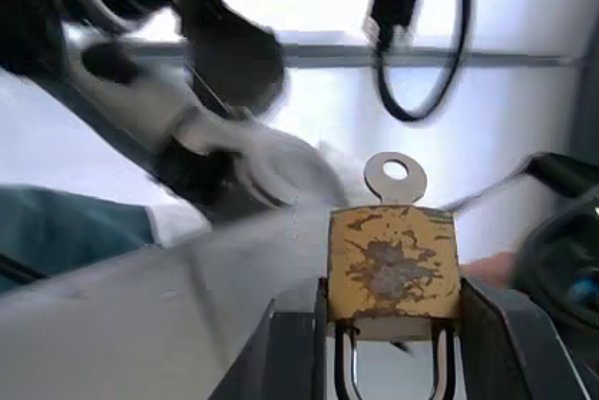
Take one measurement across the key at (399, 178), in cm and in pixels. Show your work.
Real size ≈ 1.3 cm
Opposite edges: (364, 178), (426, 178)
Size in pixels = 426 − 364 = 62 px
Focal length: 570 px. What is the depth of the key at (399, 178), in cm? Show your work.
Distance = focal length × real size / size in pixels = 570 × 1.3 / 62 = 12.0 cm
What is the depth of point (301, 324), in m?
0.083
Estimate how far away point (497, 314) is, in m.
0.082
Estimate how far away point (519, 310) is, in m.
0.082
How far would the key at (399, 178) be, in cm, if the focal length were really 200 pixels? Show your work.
Distance = focal length × real size / size in pixels = 200 × 1.3 / 62 = 4.2 cm
